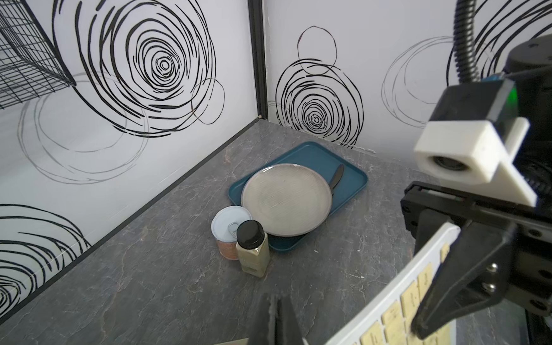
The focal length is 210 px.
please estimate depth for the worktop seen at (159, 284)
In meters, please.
0.378 meters.
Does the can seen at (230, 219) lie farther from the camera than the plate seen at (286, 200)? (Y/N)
N.
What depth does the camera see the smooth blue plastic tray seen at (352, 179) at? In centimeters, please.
53.8 centimeters.
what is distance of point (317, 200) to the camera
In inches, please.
18.9 inches.
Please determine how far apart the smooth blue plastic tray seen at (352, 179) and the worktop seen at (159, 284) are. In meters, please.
0.469 meters.
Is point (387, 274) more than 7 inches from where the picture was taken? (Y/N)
Y.
